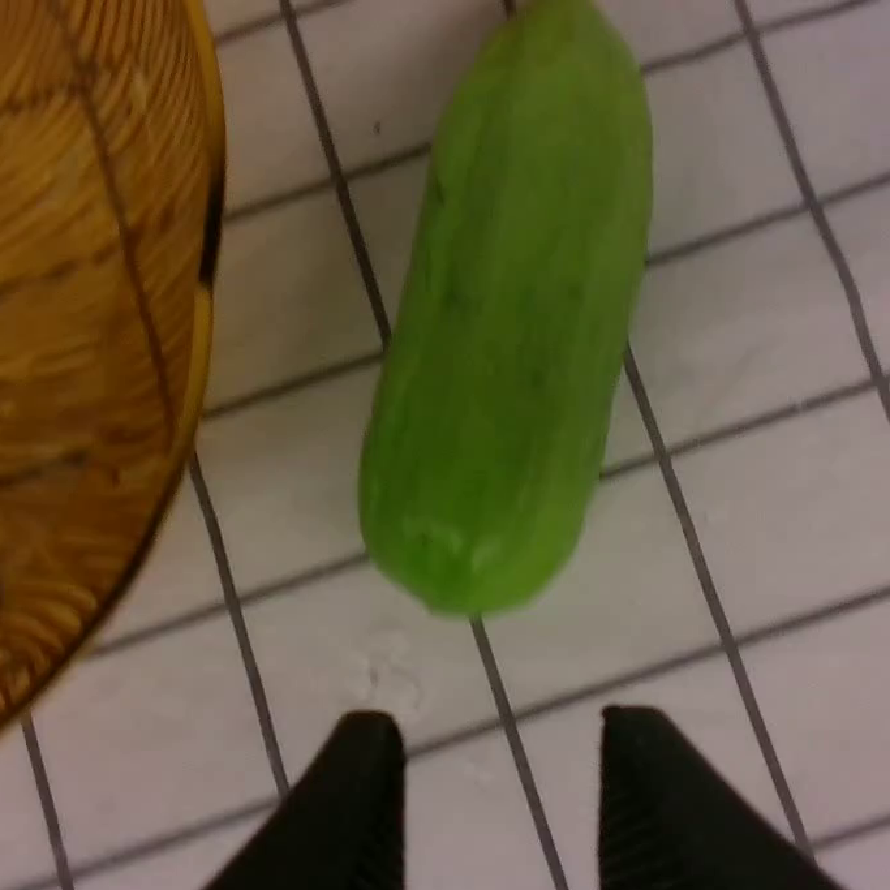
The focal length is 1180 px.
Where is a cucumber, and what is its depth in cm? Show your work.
Pixel: (504, 356)
Edges: (407, 282), (627, 332)
Apparent size = sqrt((627 - 407)^2 + (332 - 282)^2) = 226 px
Actual size ≈ 4.3 cm
Distance from the camera = focal length * actual size / apparent size = 1180 * 4.3 / 226 = 22.5 cm
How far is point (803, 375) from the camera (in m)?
0.253
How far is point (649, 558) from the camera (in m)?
0.249
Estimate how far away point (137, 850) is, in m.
0.245
